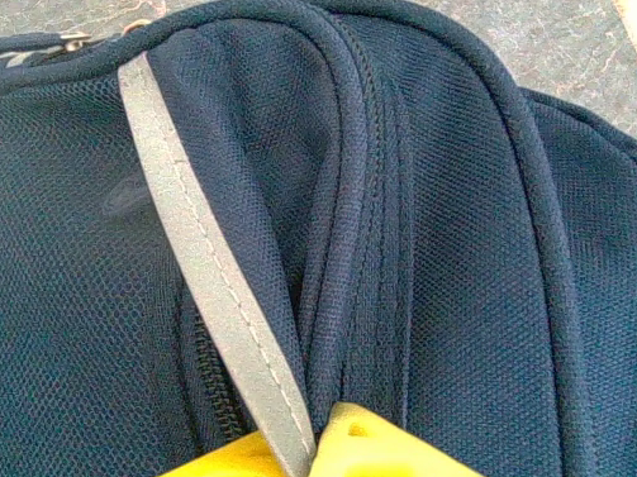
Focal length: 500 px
Input: What distance separates the point at (x=370, y=395) from the camera, in millimetres? No need to be exact. Digits only.
Output: 99
Input: Distance between the point at (x=481, y=111) and the point at (x=337, y=234) please
Answer in millimetres. No need to be exact. Digits only.
Output: 50
Input: Tell me how far into the scene the point at (x=481, y=111) sits, measured from the camera. Answer in millimetres. No need to be exact. Digits only.
Output: 117
